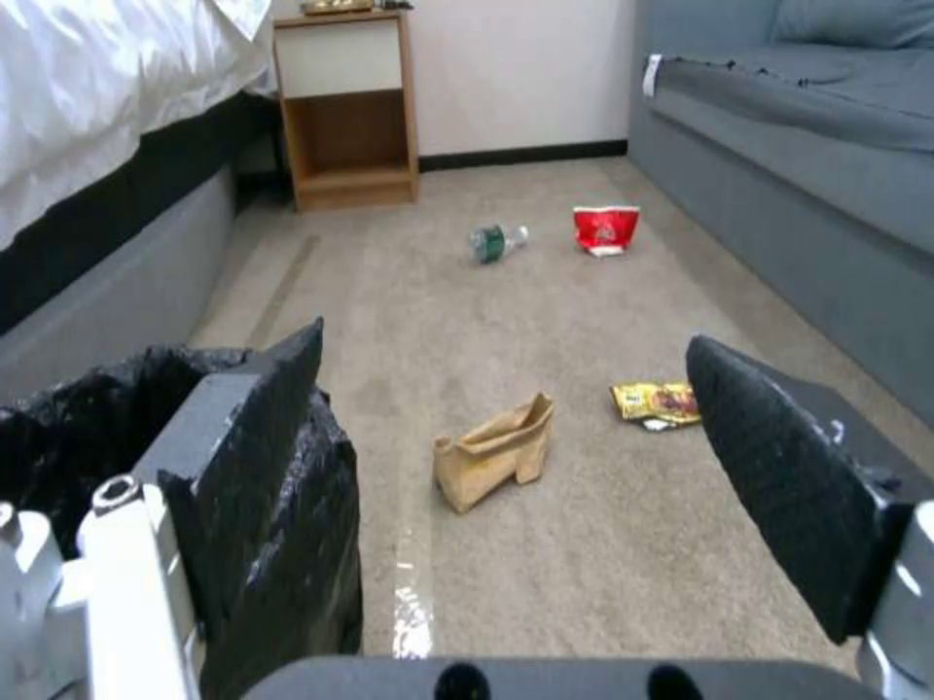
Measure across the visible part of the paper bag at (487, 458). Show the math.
True size ≈ 16.9 cm
Edge pixels: (436, 482), (550, 430)
Size in pixels = √((550 - 436)² + (482 - 430)²) = 125 px
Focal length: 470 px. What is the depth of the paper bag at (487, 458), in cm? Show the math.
Distance = focal length · true size / size in pixels = 470 · 16.9 / 125 = 63.5 cm
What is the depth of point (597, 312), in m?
0.966
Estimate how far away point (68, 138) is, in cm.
63.4
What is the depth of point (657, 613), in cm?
49.2
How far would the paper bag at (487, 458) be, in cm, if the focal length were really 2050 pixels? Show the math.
Distance = focal length · true size / size in pixels = 2050 · 16.9 / 125 = 277.2 cm
